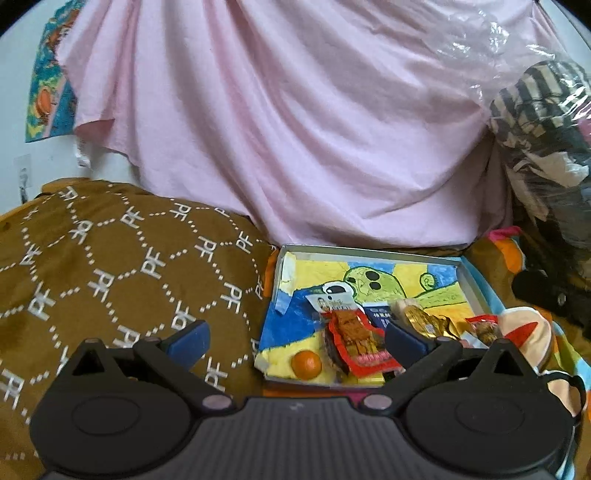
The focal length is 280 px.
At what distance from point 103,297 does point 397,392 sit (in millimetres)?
299

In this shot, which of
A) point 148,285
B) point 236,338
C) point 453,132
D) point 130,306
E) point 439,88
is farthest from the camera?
point 453,132

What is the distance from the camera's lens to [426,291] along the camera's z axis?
0.45 m

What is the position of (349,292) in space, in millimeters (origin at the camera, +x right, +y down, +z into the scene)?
(83, 59, 435)

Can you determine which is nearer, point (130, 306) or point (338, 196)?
point (130, 306)

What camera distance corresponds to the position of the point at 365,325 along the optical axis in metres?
0.35

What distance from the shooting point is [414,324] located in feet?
1.07

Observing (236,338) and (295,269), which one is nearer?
(236,338)

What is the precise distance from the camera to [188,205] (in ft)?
1.24

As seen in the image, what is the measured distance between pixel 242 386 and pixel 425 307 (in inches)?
12.31

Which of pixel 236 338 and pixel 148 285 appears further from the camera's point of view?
pixel 236 338

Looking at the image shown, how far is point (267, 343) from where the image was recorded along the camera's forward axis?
304mm

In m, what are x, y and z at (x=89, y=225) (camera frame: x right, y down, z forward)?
(-0.251, -0.037, 0.258)

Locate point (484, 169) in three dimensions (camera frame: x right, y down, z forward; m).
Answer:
(0.459, -0.212, 0.532)

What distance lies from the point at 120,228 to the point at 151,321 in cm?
12.1

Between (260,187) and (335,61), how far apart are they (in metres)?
0.27

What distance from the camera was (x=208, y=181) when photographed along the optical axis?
427 mm

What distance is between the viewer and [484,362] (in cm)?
6.9

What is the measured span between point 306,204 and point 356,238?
0.365 feet

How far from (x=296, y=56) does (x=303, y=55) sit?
0.044ft

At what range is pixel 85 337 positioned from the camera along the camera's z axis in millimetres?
208

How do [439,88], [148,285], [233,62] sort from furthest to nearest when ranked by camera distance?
[439,88] → [233,62] → [148,285]

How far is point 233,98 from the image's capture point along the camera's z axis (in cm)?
39.0
